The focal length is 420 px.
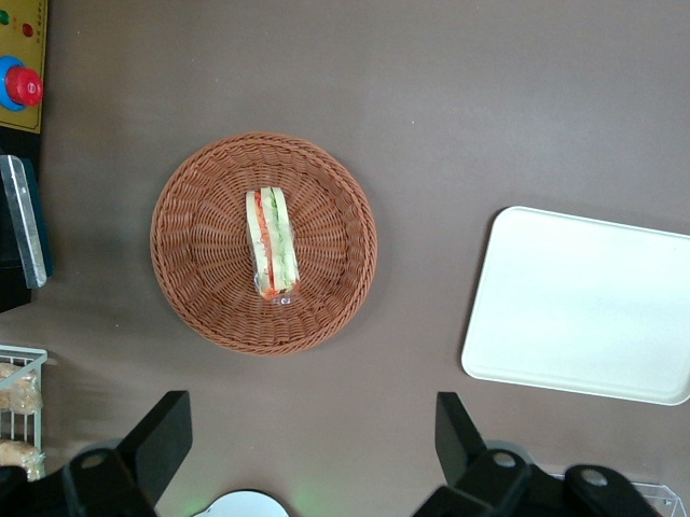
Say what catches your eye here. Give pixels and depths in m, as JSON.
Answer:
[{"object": "basket", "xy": [199, 280], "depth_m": 0.587}]

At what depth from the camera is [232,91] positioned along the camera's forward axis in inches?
21.75

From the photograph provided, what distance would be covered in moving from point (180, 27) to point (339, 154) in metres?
0.259

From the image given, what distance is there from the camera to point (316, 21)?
0.539m

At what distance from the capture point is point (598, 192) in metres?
0.591

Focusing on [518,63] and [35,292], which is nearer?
[518,63]

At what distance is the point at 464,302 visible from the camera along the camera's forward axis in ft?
2.027

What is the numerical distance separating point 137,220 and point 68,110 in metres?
0.165

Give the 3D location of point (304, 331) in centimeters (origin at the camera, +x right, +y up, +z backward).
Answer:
(-6.0, -9.2, -57.6)

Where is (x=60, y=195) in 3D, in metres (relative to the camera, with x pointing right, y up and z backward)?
(-0.396, 0.095, -0.573)

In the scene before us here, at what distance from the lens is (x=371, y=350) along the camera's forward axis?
63.0 cm

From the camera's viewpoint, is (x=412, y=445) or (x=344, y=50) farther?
(x=412, y=445)

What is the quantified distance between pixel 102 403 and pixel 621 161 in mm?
841

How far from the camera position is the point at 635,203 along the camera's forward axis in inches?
23.43

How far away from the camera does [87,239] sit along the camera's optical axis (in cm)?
58.6

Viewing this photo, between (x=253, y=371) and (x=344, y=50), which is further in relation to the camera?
(x=253, y=371)

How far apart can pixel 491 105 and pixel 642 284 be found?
351 mm

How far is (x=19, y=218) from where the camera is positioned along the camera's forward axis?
489 millimetres
